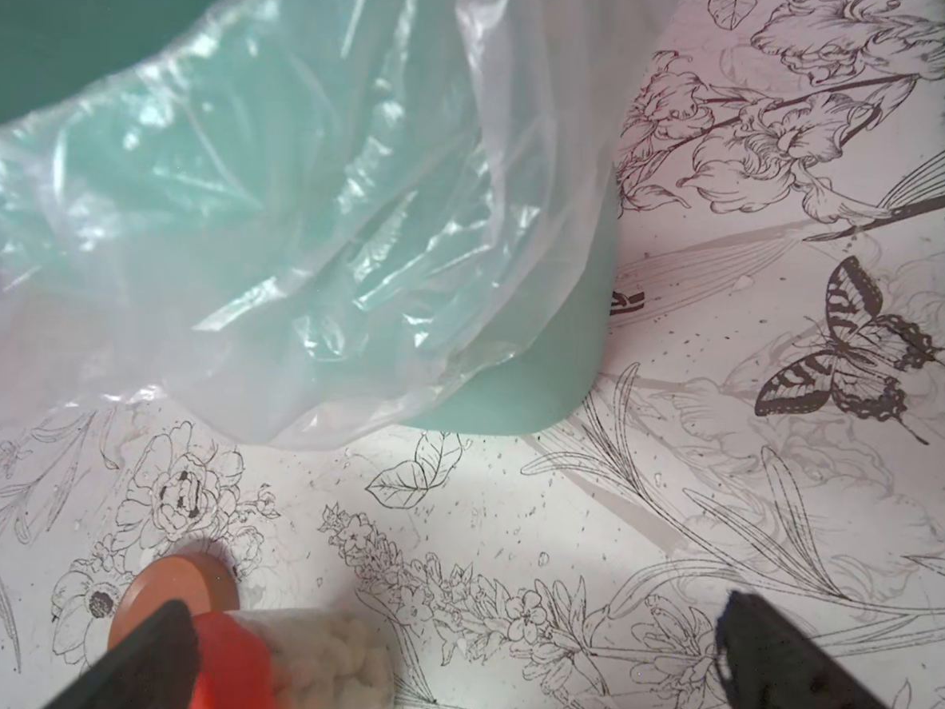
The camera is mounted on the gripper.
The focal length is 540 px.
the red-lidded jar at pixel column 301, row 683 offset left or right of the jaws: Left: 0.063 meters
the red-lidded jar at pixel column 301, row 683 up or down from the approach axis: Down
